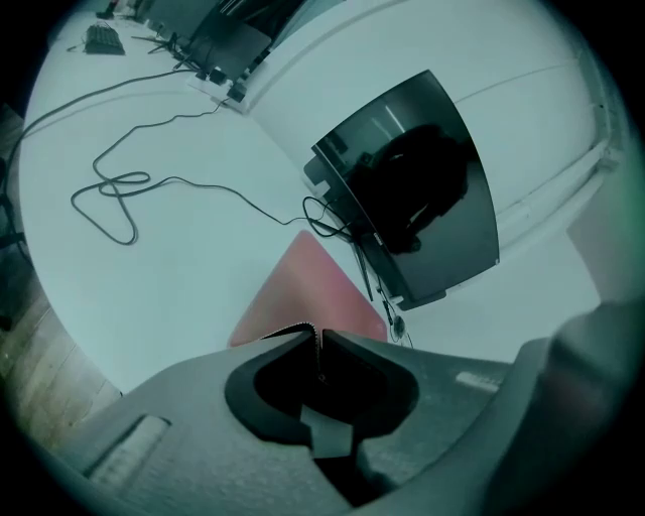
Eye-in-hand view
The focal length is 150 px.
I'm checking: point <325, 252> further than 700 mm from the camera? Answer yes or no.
No
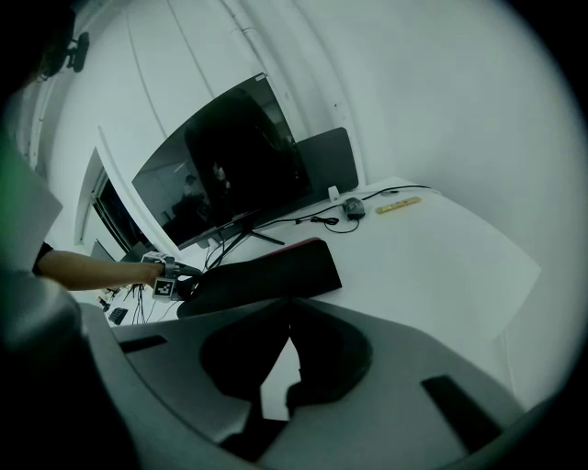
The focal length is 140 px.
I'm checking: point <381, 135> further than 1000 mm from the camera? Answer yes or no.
No
